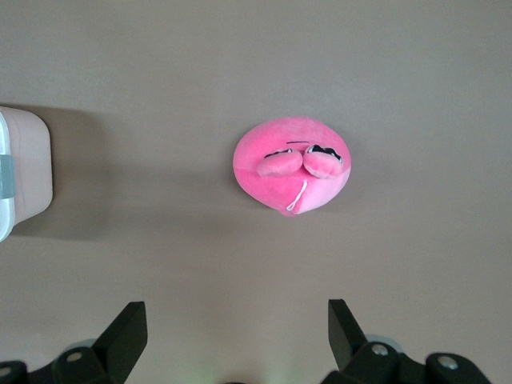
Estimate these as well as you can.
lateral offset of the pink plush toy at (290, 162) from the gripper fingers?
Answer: 5.6 centimetres to the right
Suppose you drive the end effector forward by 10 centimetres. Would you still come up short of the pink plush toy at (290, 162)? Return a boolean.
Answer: True
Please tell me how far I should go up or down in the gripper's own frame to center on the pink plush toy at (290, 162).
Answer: 7.2 centimetres up
